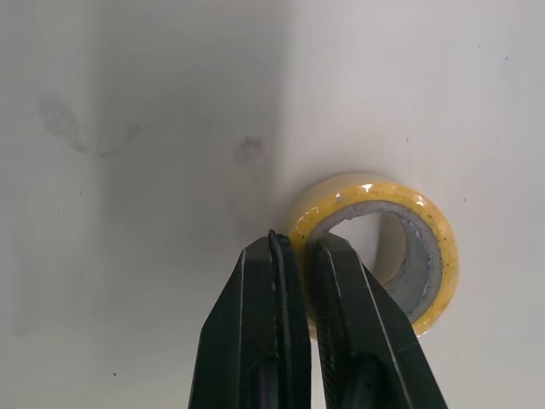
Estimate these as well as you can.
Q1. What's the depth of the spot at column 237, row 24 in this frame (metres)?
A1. Around 0.087 meters.

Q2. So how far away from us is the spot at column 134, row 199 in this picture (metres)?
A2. Its depth is about 0.095 meters.

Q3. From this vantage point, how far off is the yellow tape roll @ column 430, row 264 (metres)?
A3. 0.091 meters or so.

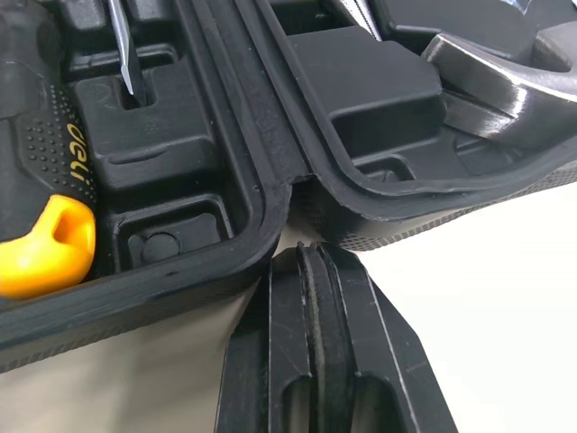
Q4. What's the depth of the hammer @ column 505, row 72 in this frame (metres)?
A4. Around 0.097 meters.

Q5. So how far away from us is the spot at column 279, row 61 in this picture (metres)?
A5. Its depth is about 0.090 meters.

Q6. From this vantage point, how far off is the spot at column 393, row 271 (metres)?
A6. 0.103 meters or so.

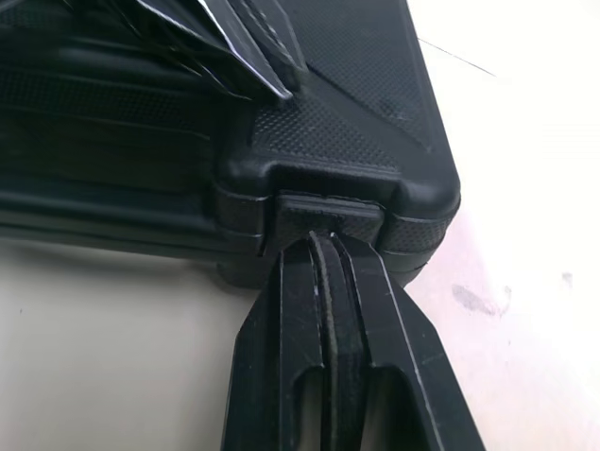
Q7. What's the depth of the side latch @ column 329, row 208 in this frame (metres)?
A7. Around 0.094 meters.

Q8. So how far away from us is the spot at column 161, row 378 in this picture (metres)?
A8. Its depth is about 0.106 meters.

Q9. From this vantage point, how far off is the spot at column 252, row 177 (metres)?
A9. 0.089 meters or so.

